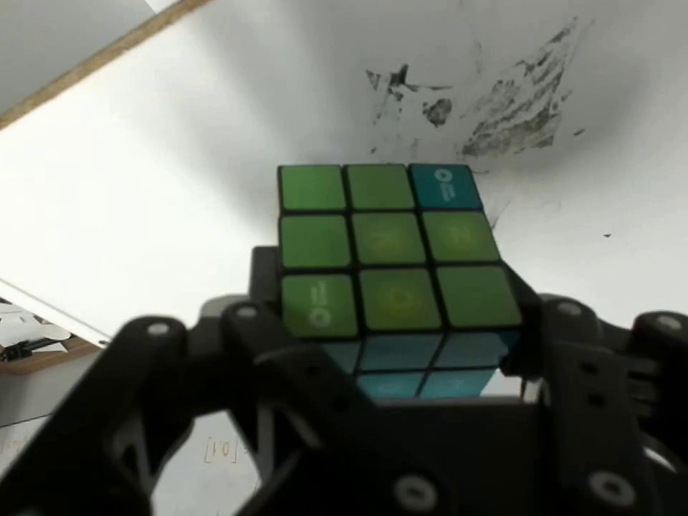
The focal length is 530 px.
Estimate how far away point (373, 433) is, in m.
0.079
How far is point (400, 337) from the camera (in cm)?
13.4
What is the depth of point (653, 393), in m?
0.119
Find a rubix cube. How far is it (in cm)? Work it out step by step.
Pixel: (396, 291)
Edges: (279, 282), (509, 280)
Apparent size = √((509 - 279)² + (282 - 280)²) = 230 px
True size ≈ 6.3 cm
Distance = focal length · true size / apparent size = 530 · 6.3 / 230 = 14.5 cm
